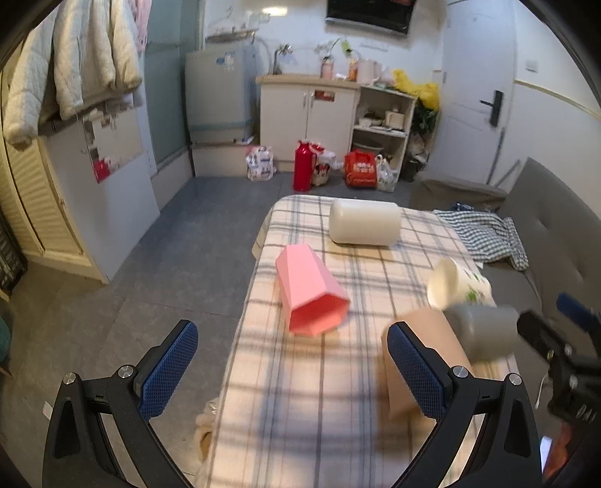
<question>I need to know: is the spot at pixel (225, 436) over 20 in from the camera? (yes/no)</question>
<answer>No</answer>
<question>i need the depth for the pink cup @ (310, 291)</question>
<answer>It's 0.211 m away.</answer>
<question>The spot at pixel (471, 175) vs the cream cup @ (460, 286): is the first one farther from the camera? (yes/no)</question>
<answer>Yes</answer>
